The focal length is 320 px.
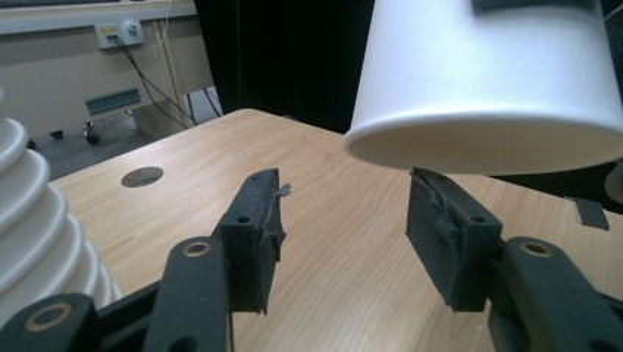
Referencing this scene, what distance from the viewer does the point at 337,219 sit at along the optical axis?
321 millimetres

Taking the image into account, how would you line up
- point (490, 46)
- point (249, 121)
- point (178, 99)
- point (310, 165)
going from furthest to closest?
point (178, 99), point (249, 121), point (310, 165), point (490, 46)

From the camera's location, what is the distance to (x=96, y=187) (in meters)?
0.385

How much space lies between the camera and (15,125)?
10.0 cm

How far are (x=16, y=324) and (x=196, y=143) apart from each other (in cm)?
45.1

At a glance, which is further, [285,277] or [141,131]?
[141,131]

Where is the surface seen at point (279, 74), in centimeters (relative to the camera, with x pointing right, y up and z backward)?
(-14.0, 44.8, -139.5)

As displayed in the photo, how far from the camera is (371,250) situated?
0.284 m

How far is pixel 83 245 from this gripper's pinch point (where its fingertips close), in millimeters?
98

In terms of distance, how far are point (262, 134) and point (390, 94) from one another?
1.352ft

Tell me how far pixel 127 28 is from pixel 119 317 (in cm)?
152.4

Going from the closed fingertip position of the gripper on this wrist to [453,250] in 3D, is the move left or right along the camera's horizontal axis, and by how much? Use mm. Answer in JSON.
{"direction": "right", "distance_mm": 24}

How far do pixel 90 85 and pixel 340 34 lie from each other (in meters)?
1.005

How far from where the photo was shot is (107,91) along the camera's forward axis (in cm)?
131.5

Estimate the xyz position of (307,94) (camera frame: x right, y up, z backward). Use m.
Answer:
(-0.017, 0.349, -1.361)

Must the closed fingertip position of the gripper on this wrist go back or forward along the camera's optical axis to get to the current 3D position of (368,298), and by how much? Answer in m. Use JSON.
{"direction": "forward", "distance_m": 0.129}

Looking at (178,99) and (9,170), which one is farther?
(178,99)

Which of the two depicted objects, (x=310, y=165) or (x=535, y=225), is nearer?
(x=535, y=225)

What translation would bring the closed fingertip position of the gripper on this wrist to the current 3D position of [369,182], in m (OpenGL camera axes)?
(0.058, 0.000, -0.262)

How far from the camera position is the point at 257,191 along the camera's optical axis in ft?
0.293

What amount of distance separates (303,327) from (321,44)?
3.759ft

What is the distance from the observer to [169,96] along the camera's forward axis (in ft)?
4.921

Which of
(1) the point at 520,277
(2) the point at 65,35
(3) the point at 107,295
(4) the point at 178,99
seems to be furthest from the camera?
(4) the point at 178,99

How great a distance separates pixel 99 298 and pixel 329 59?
119.6 cm

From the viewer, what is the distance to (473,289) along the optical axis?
0.076 meters

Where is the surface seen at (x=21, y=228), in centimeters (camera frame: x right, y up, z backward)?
(-8.5, -1.5, -9.2)

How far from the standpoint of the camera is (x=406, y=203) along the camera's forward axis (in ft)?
1.114
